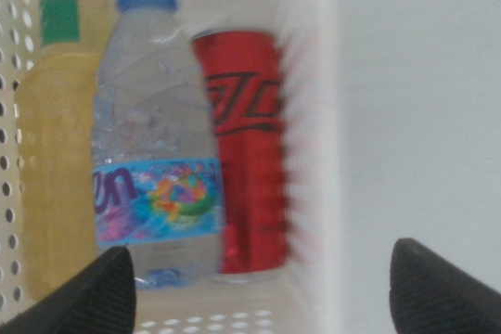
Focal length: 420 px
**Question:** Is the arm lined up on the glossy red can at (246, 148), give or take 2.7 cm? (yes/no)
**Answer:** Yes

